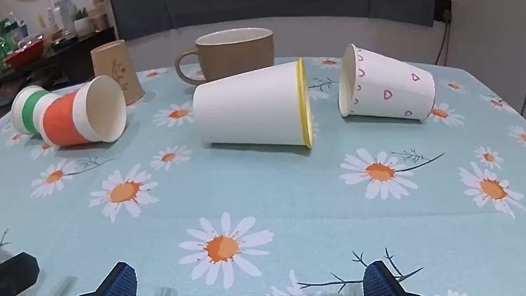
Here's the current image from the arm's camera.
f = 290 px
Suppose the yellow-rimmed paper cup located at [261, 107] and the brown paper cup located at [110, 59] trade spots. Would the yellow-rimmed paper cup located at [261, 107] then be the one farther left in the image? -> Yes
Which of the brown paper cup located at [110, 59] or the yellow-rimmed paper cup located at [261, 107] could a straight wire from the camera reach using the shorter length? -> The yellow-rimmed paper cup
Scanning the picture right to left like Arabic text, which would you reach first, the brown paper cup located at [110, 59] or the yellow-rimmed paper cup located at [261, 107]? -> The yellow-rimmed paper cup
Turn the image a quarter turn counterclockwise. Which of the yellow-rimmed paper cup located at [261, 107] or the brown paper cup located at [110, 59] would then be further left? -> The brown paper cup
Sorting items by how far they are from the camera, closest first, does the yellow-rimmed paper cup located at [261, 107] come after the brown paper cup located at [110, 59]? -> No
